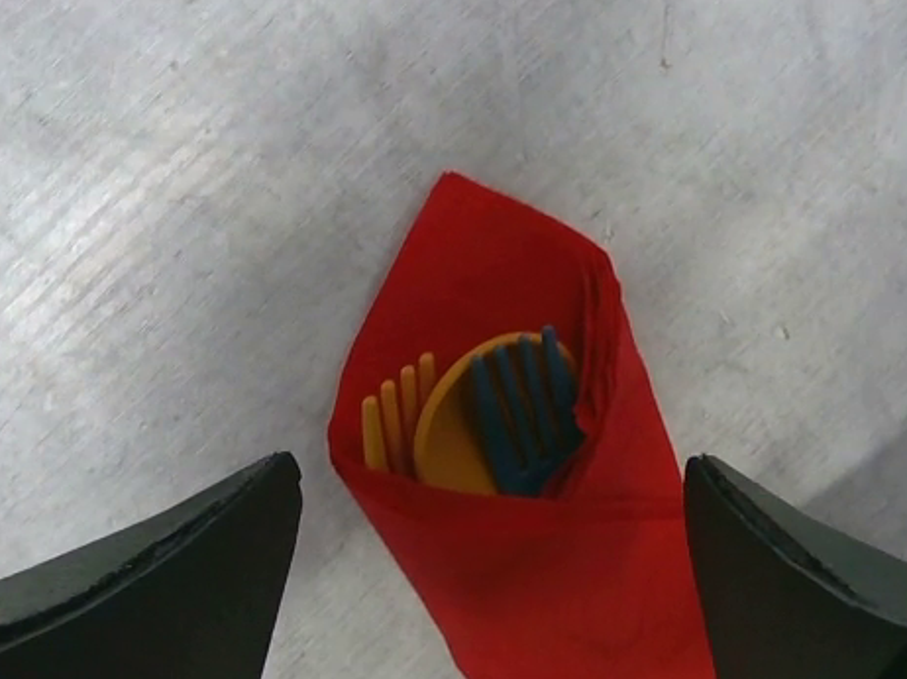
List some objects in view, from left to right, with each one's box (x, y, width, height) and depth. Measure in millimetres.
1. yellow plastic fork: [361, 353, 75, 124]; 156 mm
2. yellow plastic spoon: [412, 332, 130, 163]; 159 mm
3. blue plastic fork: [471, 326, 114, 170]; 162 mm

